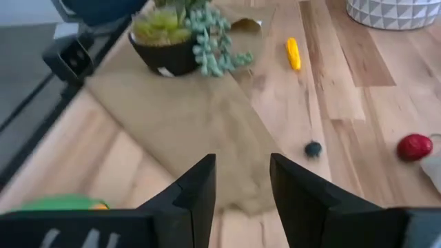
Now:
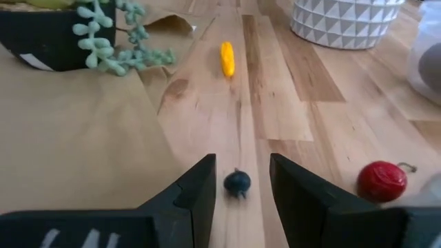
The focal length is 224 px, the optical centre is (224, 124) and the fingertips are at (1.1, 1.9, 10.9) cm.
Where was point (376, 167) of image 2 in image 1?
[411, 138]
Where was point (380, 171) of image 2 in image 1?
[413, 141]
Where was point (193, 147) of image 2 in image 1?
[278, 127]
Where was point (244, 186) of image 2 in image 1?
[317, 151]
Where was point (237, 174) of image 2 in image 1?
[312, 143]
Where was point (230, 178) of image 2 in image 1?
[308, 146]
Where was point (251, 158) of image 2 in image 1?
[319, 133]
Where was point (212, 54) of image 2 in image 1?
[279, 49]
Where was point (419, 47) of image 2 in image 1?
out of view
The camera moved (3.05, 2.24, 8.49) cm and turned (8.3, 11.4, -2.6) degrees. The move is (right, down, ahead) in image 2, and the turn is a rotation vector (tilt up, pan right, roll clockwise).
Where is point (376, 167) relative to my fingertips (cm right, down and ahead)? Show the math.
In image 1: (411, 138)
Lens distortion: small
With the camera's turn undone = (411, 138) rotated by (-8.3, -11.4, 2.6) degrees = (347, 174)
Disparity in x = 347 - 376 = -29 px
Pixels from centre = 347 - 224 = 123 px
Depth = (focal length · move right - pixels from centre · move ahead) / disparity = (224 · 3.05 - 123 · 8.49) / (-29) = (683.2 - 1044.27) / (-29) = -361.07 / (-29) = 12.5 cm
Right of the camera = (x - centre x) · depth / focal length = (376 - 224) · 12.5 / 224 = 8.5 cm
Down from the camera = (y - centre y) · depth / focal length = (167 - 124) · 12.5 / 224 = 2.4 cm
From the fingertips = (right, down, depth) - fingertips = (8.5, 2.4, 12.5) - (1.1, 1.9, 10.9) = (7.4, 0.5, 1.6) cm
Between the fingers? no
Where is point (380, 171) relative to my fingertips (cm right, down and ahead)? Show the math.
In image 1: (413, 141)
Lens distortion: small
With the camera's turn undone = (413, 141) rotated by (-8.3, -11.4, 2.6) degrees = (349, 177)
Disparity in x = 349 - 380 = -31 px
Pixels from centre = 349 - 224 = 125 px
Depth = (focal length · move right - pixels from centre · move ahead) / disparity = (224 · 3.05 - 125 · 8.49) / (-31) = (683.2 - 1061.25) / (-31) = -378.05 / (-31) = 12.2 cm
Right of the camera = (x - centre x) · depth / focal length = (380 - 224) · 12.2 / 224 = 8.5 cm
Down from the camera = (y - centre y) · depth / focal length = (171 - 124) · 12.2 / 224 = 2.6 cm
From the fingertips = (right, down, depth) - fingertips = (8.5, 2.6, 12.2) - (1.1, 1.9, 10.9) = (7.4, 0.7, 1.3) cm
Between the fingers? no
